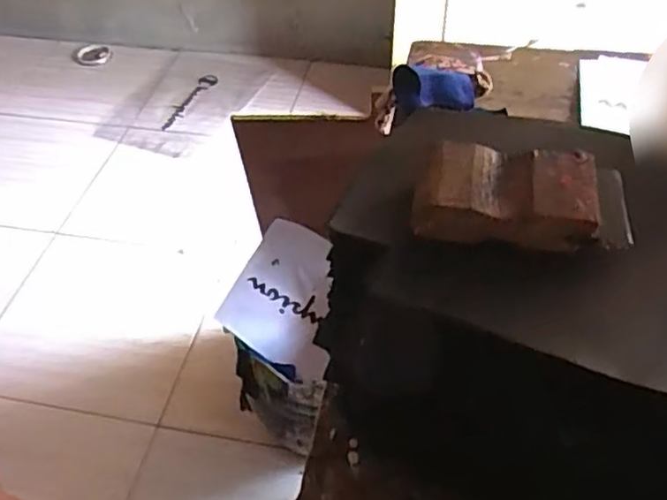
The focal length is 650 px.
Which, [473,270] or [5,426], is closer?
[473,270]

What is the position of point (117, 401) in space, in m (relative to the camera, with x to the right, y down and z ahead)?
(-0.375, 0.263, 1.129)

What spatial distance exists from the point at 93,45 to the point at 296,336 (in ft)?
4.390

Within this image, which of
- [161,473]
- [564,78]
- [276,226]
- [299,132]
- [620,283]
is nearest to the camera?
[620,283]

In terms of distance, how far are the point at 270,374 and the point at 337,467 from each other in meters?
0.510

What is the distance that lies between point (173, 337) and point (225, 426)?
226mm

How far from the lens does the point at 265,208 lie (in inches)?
37.06

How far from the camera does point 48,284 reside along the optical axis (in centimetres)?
132.2

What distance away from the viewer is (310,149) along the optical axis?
32.41 inches

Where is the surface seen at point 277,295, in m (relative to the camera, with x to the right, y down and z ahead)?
(-0.084, 0.069, 0.981)

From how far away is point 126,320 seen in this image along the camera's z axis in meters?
1.258

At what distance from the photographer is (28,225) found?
56.21 inches

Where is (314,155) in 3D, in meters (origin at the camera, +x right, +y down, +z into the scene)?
(-0.025, -0.121, 0.829)

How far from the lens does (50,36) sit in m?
1.920

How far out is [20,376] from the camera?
3.845 ft

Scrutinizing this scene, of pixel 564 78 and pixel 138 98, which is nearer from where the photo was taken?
pixel 564 78

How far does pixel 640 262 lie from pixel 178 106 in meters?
1.562

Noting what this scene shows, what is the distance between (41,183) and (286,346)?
2.847ft

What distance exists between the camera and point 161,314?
1.263 metres

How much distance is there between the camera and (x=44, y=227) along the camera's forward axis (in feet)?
4.665

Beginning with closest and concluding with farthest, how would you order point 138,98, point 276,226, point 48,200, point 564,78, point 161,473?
point 564,78
point 276,226
point 161,473
point 48,200
point 138,98

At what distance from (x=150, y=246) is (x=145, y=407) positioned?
0.399 metres

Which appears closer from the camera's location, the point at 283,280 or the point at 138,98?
the point at 283,280
